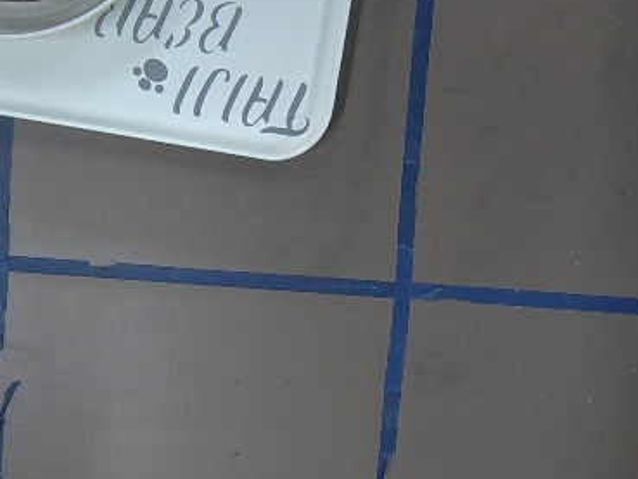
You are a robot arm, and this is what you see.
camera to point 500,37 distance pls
Approximately 474 millimeters.

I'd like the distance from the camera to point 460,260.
Approximately 485 millimeters.

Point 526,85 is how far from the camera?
Approximately 477 millimeters.

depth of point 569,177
Approximately 481 millimeters.

